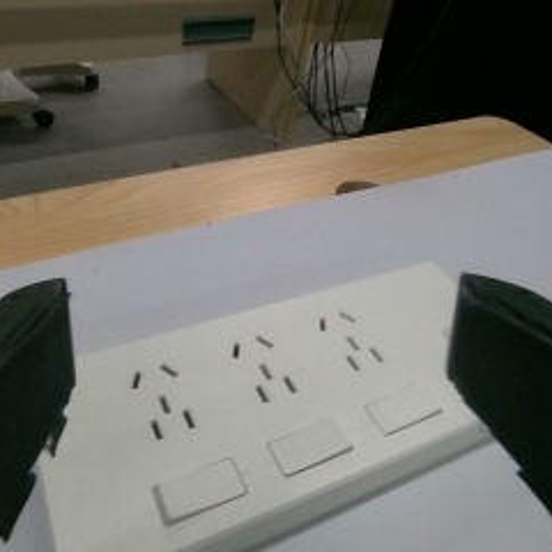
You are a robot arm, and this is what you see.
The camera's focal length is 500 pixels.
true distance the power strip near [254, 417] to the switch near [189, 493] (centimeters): 3.8
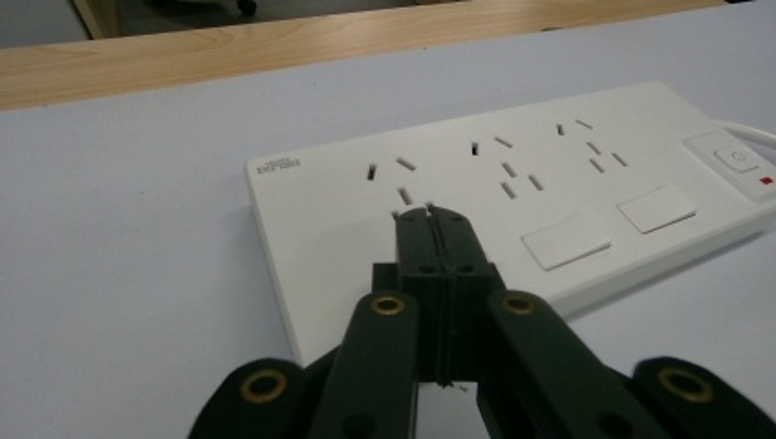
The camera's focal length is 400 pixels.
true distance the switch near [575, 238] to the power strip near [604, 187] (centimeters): 3.2
